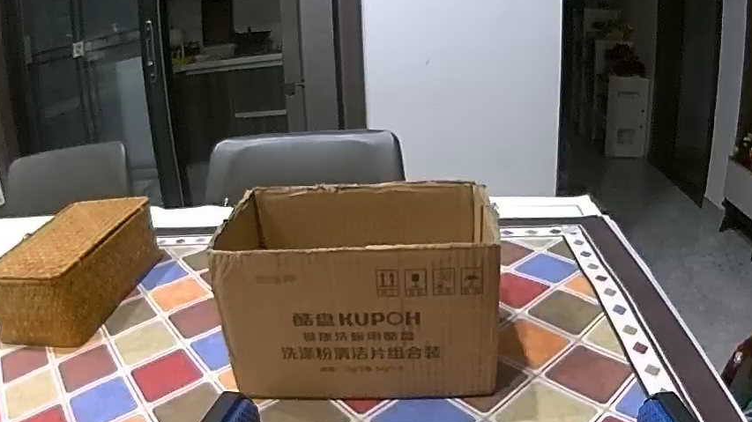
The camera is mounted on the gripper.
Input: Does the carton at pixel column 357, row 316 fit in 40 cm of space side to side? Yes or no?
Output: yes
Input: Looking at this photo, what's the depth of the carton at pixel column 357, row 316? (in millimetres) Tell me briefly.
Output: The z-distance from the camera to the carton at pixel column 357, row 316 is 417 mm.
